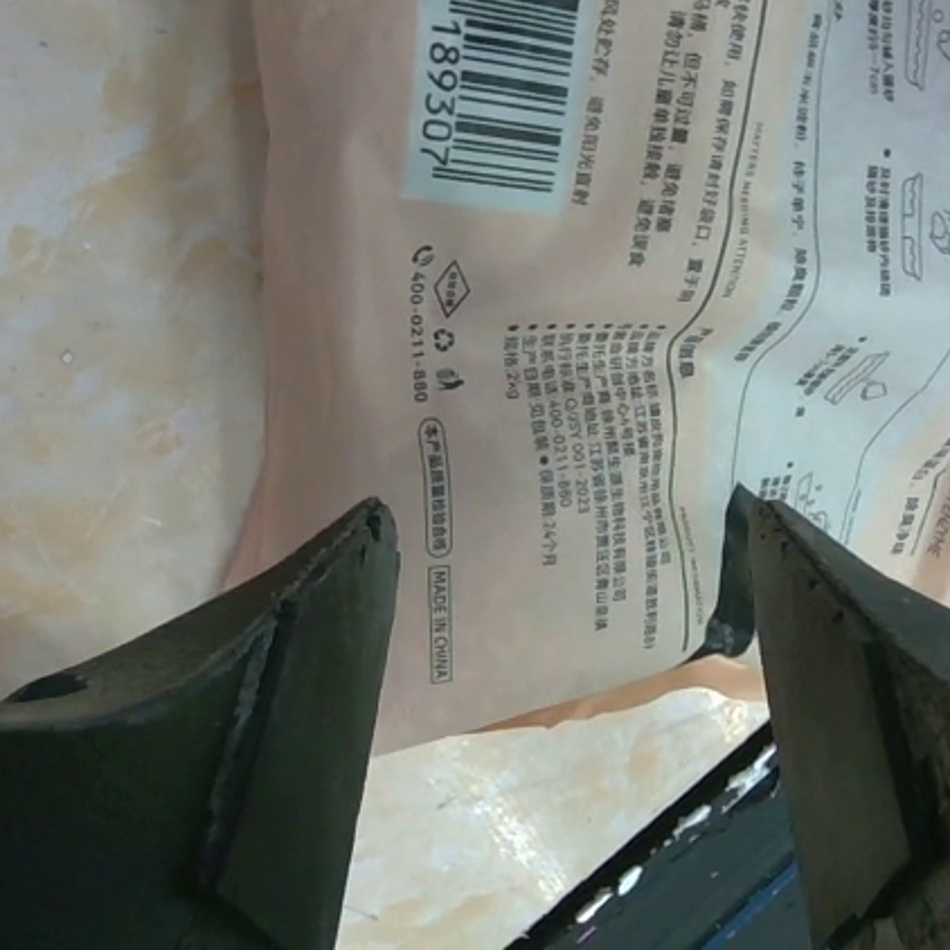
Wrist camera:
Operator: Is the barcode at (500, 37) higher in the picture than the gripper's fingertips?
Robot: yes
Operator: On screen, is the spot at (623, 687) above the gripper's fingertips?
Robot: no
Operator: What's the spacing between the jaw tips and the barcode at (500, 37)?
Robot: ~87 mm
